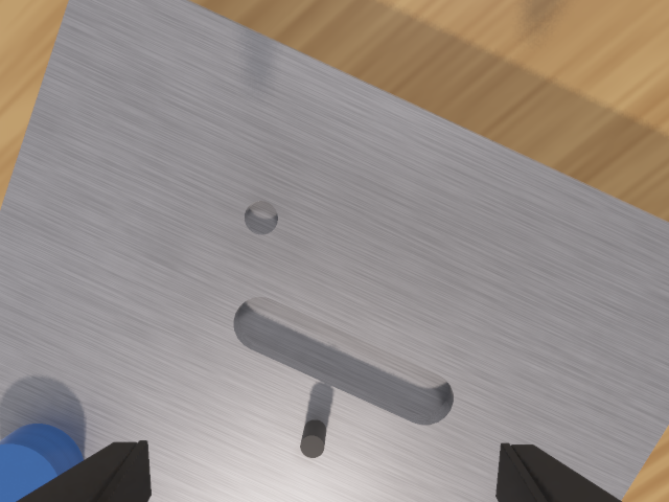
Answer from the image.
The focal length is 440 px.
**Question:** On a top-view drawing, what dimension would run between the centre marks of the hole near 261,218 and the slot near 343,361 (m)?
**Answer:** 0.051 m

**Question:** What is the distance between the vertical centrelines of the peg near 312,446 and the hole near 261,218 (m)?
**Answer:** 0.069 m

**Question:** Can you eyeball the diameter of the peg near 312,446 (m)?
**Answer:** 0.007 m

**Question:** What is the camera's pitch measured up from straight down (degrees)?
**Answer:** 9°

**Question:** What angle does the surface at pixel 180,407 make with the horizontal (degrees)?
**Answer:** 0°

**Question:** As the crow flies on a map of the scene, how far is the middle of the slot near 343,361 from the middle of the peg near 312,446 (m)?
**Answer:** 0.025 m

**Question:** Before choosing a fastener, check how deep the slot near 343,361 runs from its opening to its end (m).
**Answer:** 0.007 m

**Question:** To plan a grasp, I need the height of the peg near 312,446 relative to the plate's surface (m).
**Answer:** 0.009 m

